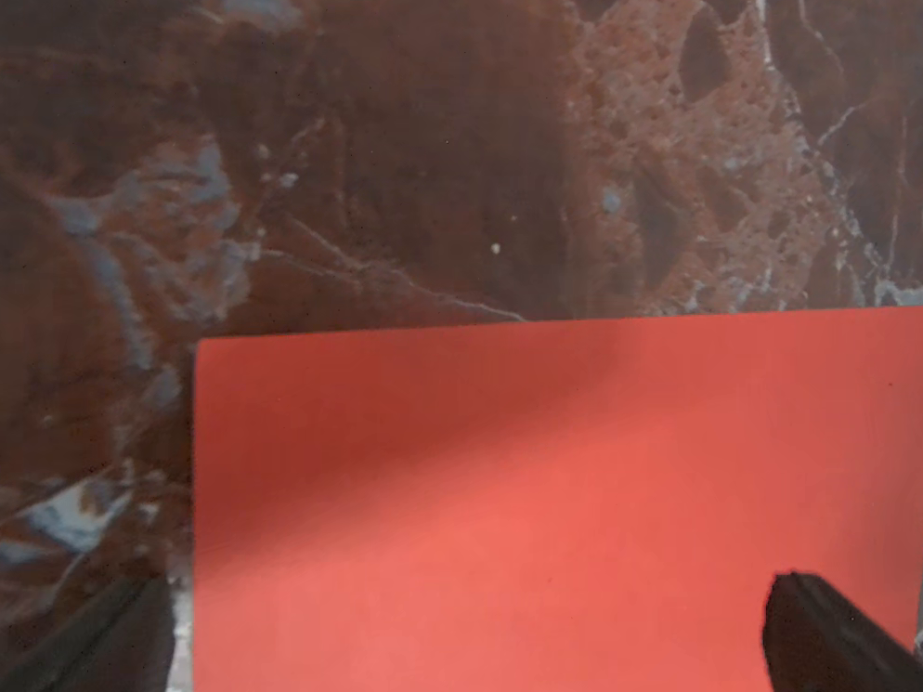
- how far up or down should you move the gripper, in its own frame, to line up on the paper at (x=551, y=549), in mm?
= down 22
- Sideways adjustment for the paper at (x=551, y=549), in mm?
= right 18
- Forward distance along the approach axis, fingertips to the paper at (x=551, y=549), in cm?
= 3
